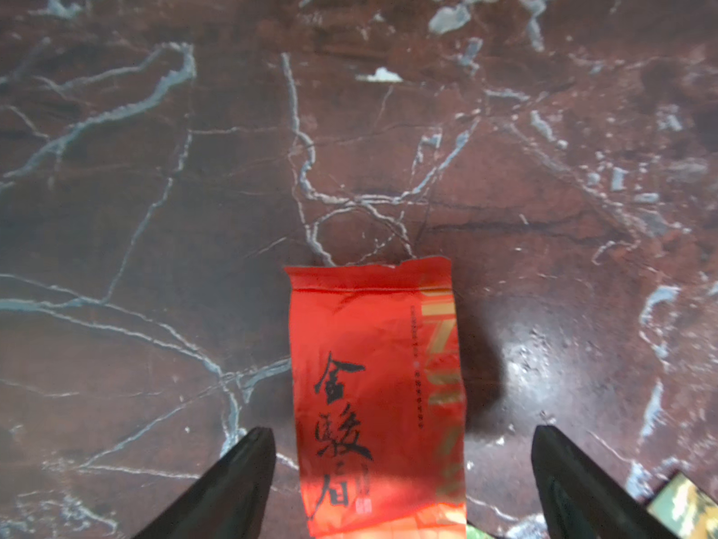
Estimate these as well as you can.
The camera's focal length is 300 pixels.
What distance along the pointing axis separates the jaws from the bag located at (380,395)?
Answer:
0.7 cm
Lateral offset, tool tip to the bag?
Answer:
0.7 cm to the left
